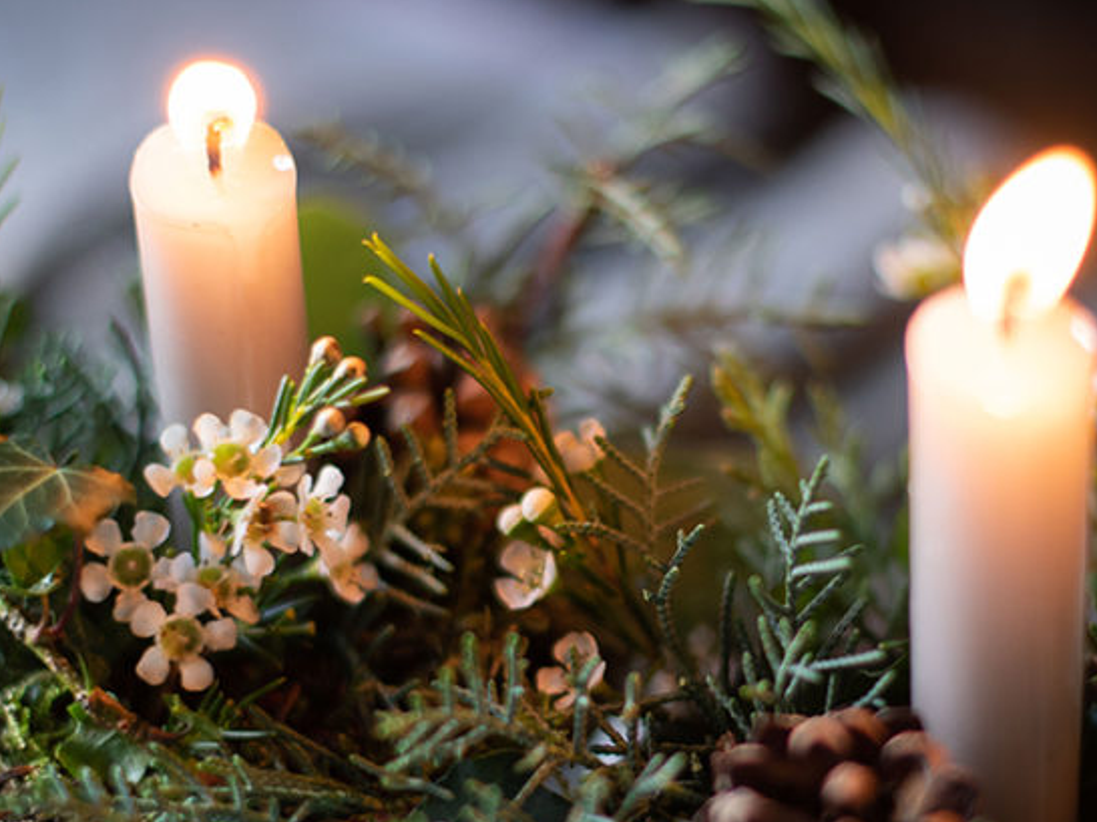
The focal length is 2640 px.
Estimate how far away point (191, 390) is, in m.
0.392
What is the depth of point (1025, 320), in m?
0.323
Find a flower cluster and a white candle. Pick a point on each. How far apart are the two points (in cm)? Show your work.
Flower cluster: at (232, 531), depth ≈ 37.4 cm
White candle: at (1007, 507), depth ≈ 32.3 cm
Gap across the image ≈ 10.3 cm
Depth gap = 37.4 - 32.3 = 5.1 cm
Straight-line distance = √(gap across the image² + depth gap²) = √(10.3² + 5.1²) = 11.5 cm
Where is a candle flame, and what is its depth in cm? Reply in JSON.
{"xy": [1029, 238], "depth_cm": 32.2}
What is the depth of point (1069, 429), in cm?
31.8
